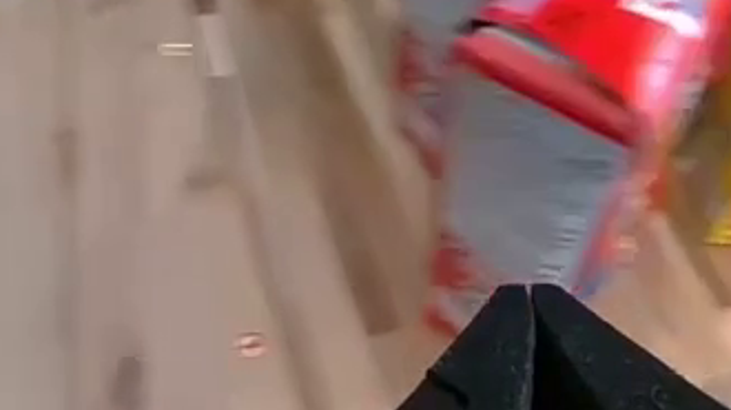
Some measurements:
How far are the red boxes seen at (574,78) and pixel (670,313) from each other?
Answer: approx. 0.137 m
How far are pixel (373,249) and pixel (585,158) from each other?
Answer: approx. 0.129 m
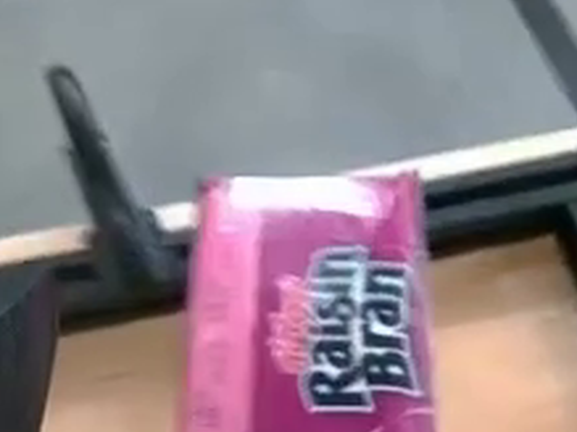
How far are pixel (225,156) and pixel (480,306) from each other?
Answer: approx. 1.165 m
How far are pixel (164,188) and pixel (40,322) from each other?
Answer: approx. 1.312 m
